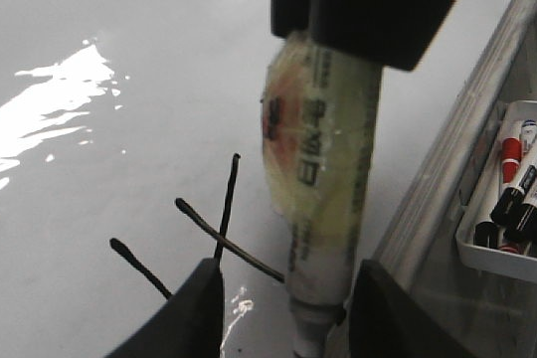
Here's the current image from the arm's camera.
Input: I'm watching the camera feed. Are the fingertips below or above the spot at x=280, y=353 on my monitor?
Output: The fingertips appear above the spot at x=280, y=353 in the image.
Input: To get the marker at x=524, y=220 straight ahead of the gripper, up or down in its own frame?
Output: You'd move down.
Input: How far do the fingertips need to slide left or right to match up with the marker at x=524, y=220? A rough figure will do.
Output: Best guess: 18 centimetres to the right.
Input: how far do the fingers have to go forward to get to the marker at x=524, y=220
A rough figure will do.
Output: The marker at x=524, y=220 is 24 centimetres ahead.
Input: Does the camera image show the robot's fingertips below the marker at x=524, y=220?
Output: Yes.
